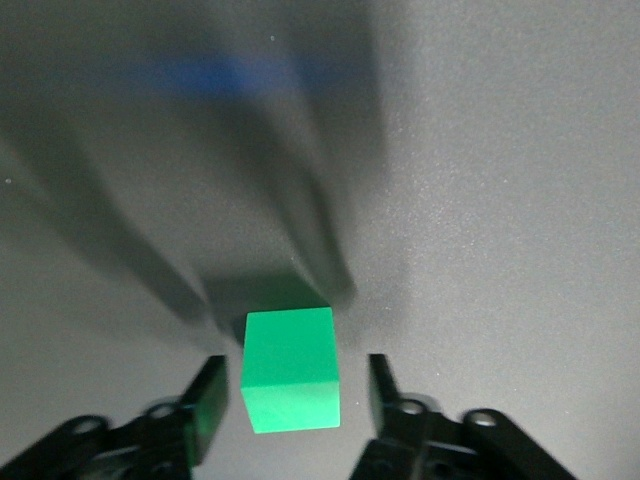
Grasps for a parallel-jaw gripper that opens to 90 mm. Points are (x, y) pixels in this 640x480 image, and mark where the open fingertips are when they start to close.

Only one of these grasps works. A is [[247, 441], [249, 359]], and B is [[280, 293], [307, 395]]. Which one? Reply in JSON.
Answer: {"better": "B", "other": "finger_hits_object"}

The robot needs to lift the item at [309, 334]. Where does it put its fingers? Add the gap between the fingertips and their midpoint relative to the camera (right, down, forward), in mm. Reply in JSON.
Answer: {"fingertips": [[226, 356], [361, 347]], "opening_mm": 57, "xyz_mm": [-12, 45, 162]}

